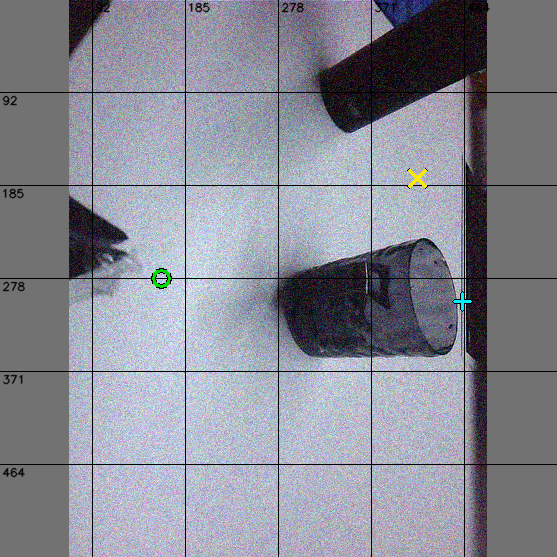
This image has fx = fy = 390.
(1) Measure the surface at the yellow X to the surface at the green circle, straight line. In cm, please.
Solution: 42.7 cm
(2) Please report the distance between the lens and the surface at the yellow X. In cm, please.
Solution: 53.7 cm
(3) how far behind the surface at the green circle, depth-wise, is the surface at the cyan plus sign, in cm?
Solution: 36.8 cm
